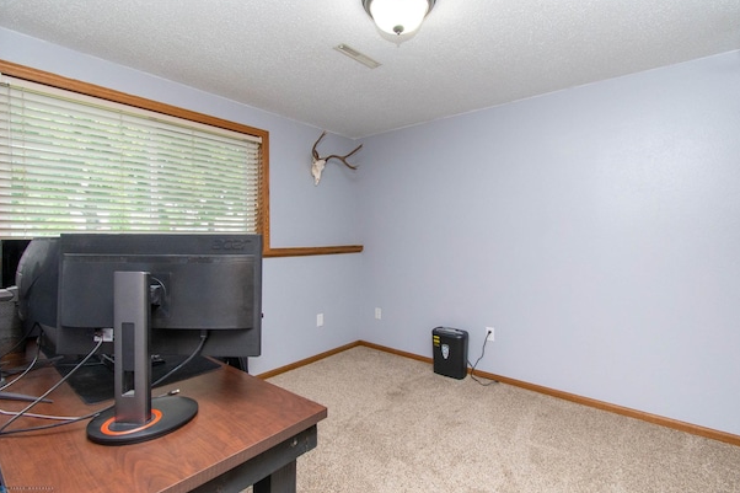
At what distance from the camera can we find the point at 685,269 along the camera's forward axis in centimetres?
223

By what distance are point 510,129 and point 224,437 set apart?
2.90 metres

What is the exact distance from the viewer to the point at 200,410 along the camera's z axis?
1025 mm

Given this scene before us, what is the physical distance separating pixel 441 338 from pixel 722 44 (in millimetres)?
2654

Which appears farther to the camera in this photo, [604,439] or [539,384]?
[539,384]

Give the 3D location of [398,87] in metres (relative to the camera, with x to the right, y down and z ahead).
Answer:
(0.22, -1.19, 2.63)

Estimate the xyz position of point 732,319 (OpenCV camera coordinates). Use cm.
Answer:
(216, 43, 209)

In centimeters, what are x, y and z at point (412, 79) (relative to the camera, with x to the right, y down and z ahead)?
(30, -118, 248)

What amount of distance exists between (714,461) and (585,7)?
2502mm

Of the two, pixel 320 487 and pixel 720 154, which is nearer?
pixel 320 487

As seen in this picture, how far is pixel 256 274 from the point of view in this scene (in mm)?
982

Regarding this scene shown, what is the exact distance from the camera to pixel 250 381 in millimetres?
1240

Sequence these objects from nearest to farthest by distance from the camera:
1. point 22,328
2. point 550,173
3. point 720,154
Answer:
1. point 22,328
2. point 720,154
3. point 550,173

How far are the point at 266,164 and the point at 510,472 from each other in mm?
2828

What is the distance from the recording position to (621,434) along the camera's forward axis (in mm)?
2202

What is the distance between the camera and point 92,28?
1907 mm

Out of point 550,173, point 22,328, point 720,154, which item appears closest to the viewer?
point 22,328

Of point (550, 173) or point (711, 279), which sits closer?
point (711, 279)

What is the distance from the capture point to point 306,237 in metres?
3.53

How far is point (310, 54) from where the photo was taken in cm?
215

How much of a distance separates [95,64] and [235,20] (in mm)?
1079

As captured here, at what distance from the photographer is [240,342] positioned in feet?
3.25

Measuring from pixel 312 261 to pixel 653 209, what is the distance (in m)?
2.77
